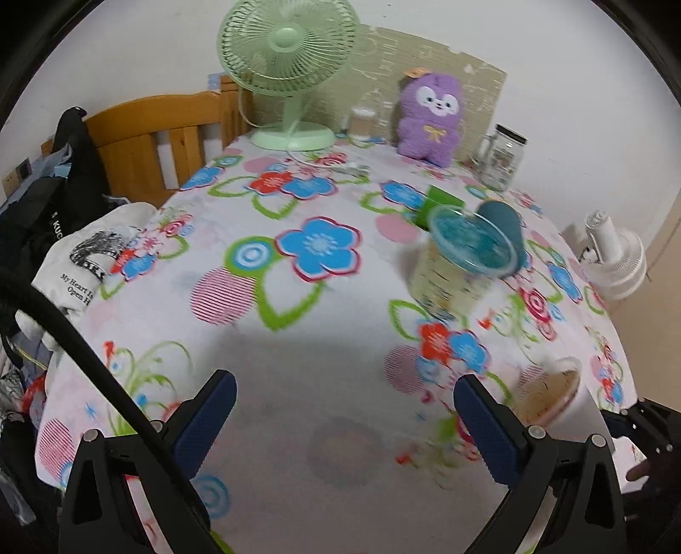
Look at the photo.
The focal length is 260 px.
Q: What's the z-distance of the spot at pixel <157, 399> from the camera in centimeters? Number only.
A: 13.5
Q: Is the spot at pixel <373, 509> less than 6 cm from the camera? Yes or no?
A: no
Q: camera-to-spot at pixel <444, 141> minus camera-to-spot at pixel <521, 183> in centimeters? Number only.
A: -13.8
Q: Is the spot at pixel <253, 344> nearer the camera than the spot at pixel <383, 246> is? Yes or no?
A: yes
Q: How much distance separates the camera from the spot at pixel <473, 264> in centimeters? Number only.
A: 16.0
